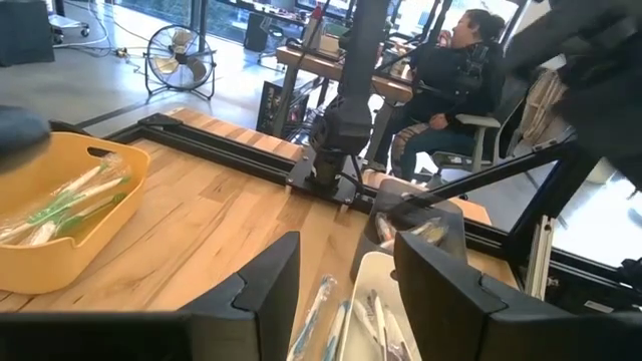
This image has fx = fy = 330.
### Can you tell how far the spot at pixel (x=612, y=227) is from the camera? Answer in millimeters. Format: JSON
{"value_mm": 2824}

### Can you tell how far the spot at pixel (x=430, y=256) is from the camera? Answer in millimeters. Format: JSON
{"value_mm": 84}

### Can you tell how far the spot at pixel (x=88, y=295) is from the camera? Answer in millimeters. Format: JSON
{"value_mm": 335}

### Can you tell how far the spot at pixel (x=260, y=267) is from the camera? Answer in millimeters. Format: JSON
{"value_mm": 76}

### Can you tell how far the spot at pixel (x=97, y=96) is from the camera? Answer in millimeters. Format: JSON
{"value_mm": 2555}

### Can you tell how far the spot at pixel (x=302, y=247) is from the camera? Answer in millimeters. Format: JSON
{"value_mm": 480}

